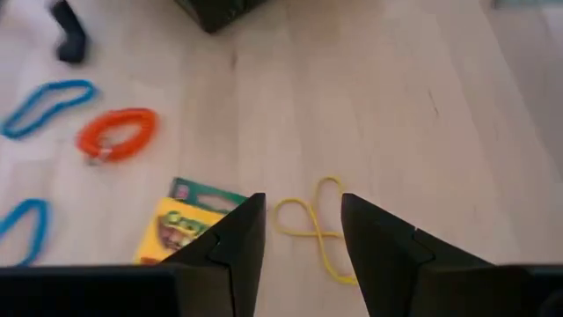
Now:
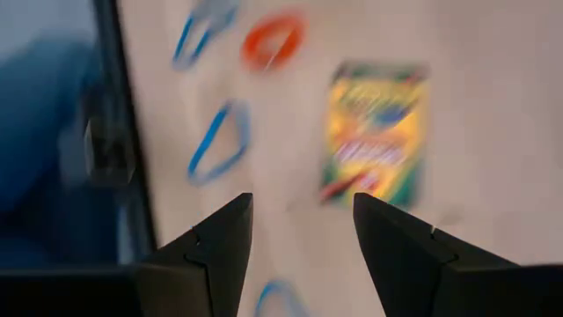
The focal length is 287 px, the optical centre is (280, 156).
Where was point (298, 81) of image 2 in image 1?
[133, 183]
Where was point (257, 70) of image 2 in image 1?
[92, 159]
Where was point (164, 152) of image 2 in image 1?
out of view
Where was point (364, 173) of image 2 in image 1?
out of view
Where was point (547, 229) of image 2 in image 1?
out of view
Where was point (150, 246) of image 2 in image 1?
out of view
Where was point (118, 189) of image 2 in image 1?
out of view
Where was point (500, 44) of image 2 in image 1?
[361, 188]
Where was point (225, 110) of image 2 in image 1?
[36, 200]
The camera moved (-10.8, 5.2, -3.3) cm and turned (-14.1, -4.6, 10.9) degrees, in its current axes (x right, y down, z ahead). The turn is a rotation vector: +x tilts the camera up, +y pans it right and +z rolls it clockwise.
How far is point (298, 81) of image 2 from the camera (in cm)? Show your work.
Match in image 1: (133, 183)
Lens distortion: small
With the camera's turn undone = (133, 183) rotated by (14.1, 4.6, -10.9) degrees = (162, 137)
Disparity in x = 162 - 298 = -136 px
Pixels from centre = 162 - 280 = -118 px
Depth = (focal length · move right - pixels from centre · move ahead) / disparity = (287 · (-10.8) - (-118) · (-3.3)) / (-136) = (-3099.6 - 389.4) / (-136) = -3489 / (-136) = 25.7 cm
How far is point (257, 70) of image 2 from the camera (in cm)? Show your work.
Match in image 1: (92, 159)
Lens distortion: small
With the camera's turn undone = (92, 159) rotated by (14.1, 4.6, -10.9) degrees = (118, 122)
Disparity in x = 118 - 257 = -139 px
Pixels from centre = 118 - 280 = -162 px
Depth = (focal length · move right - pixels from centre · move ahead) / disparity = (287 · (-10.8) - (-162) · (-3.3)) / (-139) = (-3099.6 - 534.6) / (-139) = -3634.2 / (-139) = 26.1 cm
